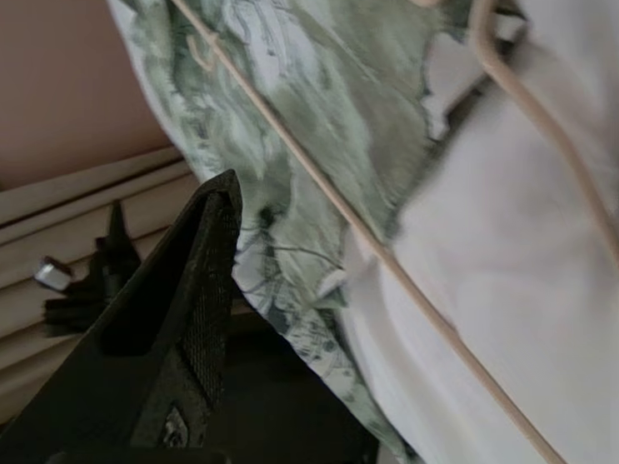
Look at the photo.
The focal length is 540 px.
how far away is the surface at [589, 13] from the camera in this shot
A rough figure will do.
9 cm
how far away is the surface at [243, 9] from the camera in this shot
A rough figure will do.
22 cm
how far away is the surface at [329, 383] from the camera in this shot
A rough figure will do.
33 cm
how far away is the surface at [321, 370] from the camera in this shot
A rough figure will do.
32 cm
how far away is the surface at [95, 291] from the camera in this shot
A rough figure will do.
72 cm
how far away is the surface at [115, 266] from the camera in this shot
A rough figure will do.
73 cm
